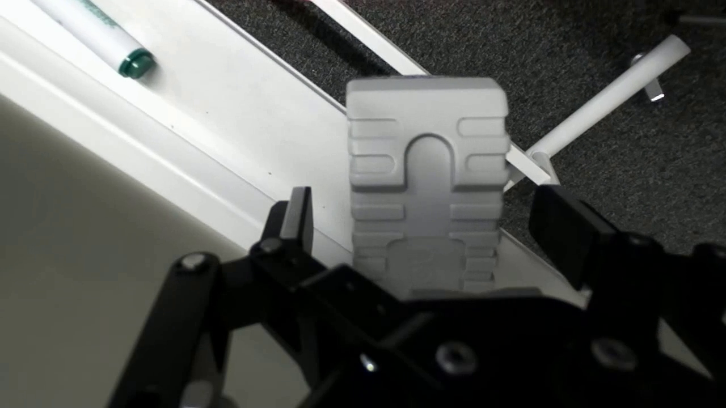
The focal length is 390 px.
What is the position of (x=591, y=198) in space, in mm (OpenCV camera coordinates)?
(587, -14, 974)

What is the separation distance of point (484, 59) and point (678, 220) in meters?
0.644

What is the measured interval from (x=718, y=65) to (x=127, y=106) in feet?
3.403

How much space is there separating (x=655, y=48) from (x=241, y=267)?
0.910 meters

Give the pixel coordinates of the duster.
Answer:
(427, 198)

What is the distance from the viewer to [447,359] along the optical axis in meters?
0.072

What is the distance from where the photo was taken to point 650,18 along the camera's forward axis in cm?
72.0

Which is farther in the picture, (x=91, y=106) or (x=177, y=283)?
(x=91, y=106)

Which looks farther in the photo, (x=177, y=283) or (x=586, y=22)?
(x=586, y=22)

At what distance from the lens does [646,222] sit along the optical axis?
977 millimetres

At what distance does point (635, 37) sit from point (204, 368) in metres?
0.932

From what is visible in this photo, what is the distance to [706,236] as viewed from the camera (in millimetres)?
959

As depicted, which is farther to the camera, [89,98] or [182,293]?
[89,98]

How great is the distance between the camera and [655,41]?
738mm

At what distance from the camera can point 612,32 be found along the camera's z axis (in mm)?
745

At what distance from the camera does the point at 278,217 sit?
143mm

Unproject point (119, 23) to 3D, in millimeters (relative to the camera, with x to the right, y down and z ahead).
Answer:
(-106, -80, 173)

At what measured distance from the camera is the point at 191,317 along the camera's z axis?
0.303ft
